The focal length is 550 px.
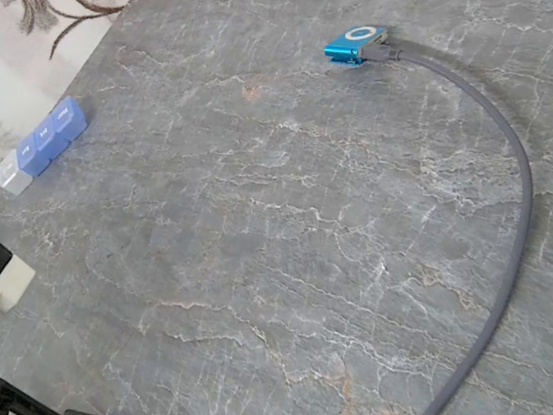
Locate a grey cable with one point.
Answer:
(527,191)

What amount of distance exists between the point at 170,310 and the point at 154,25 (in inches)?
12.93

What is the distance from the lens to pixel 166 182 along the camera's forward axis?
479 mm

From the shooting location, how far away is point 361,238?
14.18 inches

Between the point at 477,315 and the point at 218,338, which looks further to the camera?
the point at 218,338

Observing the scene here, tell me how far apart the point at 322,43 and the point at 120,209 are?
22.3 centimetres

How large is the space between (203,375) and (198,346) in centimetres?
2.0

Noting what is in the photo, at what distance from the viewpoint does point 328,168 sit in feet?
1.302

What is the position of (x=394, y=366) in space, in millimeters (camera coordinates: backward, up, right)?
(-320, -79, 62)

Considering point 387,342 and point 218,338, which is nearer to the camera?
point 387,342

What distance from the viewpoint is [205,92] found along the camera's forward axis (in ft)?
1.655

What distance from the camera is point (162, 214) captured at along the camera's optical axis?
0.465 meters

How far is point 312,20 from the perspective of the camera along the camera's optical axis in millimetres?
469

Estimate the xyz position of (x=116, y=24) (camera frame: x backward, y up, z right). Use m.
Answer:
(-0.650, 0.211, -0.198)

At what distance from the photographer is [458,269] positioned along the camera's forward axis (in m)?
0.323

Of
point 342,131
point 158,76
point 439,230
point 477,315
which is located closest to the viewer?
point 477,315

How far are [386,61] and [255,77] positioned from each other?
0.388ft

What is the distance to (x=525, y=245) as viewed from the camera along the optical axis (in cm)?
30.5
